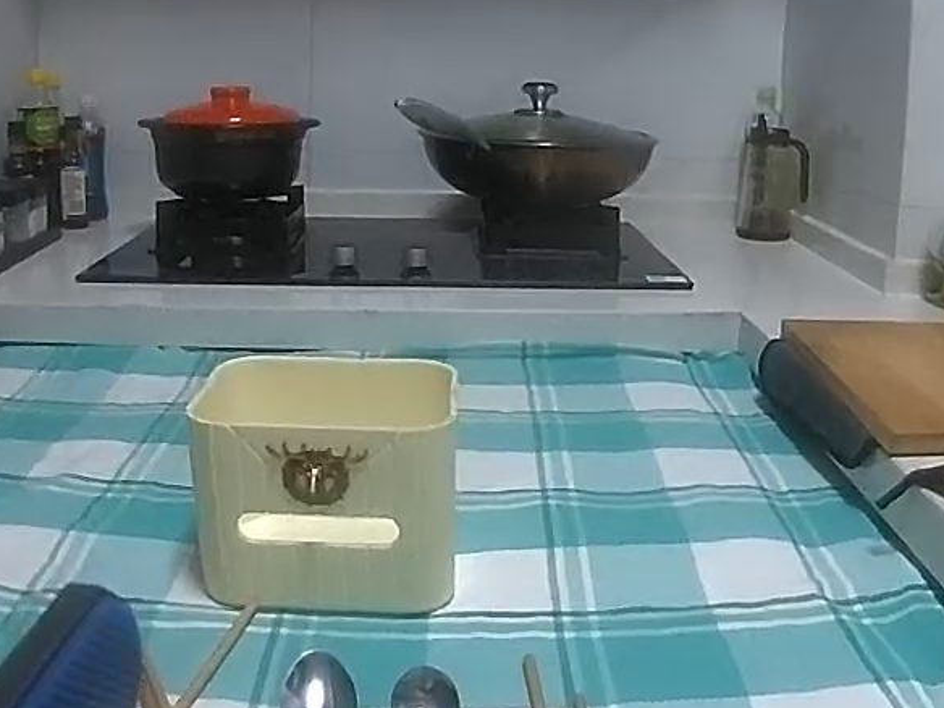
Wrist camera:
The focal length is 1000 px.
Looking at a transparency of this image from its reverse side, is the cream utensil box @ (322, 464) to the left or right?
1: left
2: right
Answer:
2
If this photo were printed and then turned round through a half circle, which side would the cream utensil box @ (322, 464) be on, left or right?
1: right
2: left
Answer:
1
